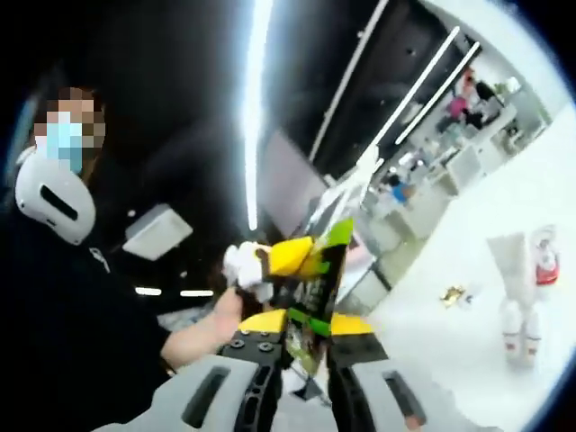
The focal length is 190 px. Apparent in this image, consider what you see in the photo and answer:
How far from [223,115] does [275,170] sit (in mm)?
1746

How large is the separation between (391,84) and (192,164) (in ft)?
12.736

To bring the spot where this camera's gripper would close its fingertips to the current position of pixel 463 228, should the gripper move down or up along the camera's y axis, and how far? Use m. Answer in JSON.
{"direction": "up", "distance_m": 0.045}

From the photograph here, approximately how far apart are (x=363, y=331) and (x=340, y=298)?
0.601 meters

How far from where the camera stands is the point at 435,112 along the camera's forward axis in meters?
3.356

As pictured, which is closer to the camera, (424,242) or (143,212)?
(143,212)

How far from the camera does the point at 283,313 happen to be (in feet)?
0.324

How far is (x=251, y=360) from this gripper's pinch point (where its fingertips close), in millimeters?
75

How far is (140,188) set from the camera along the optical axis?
179.2cm

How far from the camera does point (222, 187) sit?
3.012 meters

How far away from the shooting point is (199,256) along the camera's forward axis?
4.048 meters

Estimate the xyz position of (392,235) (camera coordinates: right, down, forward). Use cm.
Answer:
(177.4, 18.9, 336.7)

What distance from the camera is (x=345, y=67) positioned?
217.4cm

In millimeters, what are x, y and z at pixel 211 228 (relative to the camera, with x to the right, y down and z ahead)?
(-1834, 54, 3629)

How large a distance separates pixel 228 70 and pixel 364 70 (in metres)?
2.131

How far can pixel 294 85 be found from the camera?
2126 millimetres

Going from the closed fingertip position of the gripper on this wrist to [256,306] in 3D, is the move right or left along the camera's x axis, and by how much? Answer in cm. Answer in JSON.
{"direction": "left", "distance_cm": 7.1}

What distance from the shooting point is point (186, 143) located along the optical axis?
74.61 inches

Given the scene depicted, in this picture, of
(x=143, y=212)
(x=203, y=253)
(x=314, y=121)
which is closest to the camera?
(x=143, y=212)

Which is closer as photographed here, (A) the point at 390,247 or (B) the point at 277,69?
(B) the point at 277,69

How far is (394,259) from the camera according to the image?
3038 millimetres

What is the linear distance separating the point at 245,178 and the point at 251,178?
41.6 centimetres

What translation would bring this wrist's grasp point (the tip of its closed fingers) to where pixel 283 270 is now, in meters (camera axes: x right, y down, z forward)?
(-0.027, -0.013, 0.048)

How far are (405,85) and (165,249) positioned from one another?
5800mm

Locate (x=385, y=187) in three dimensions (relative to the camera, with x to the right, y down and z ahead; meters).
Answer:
(1.999, -0.888, 4.112)

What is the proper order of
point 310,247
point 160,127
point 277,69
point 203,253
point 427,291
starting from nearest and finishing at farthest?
point 310,247 < point 427,291 < point 160,127 < point 277,69 < point 203,253

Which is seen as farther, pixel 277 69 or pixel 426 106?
pixel 426 106
